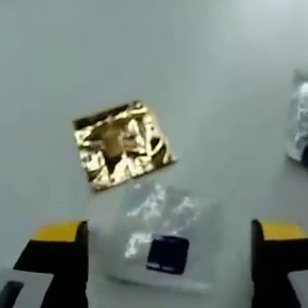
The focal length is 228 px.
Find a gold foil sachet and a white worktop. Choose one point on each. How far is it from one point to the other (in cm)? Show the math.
Gold foil sachet: at (119, 145), depth ≈ 16.2 cm
White worktop: at (119, 44), depth ≈ 24.5 cm
Gap across the image ≈ 10.9 cm
Depth gap = 24.5 - 16.2 = 8.3 cm
Total distance = sqrt(gap across the image^2 + depth gap^2) = sqrt(10.9^2 + 8.3^2) = 13.7 cm
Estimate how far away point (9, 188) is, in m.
0.141
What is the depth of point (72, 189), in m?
0.142
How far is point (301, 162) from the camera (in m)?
0.144
